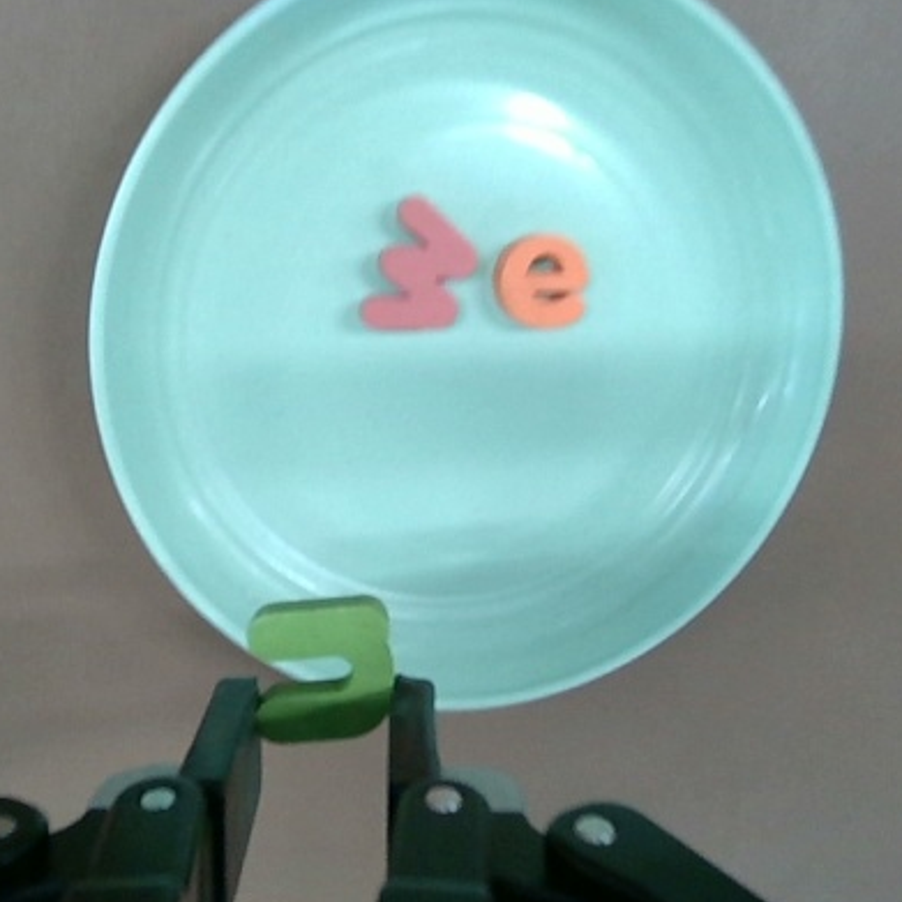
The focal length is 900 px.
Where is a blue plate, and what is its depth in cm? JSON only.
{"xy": [547, 497], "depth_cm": 26.2}
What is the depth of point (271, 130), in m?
0.22
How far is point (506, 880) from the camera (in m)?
0.11
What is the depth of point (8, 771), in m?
0.26
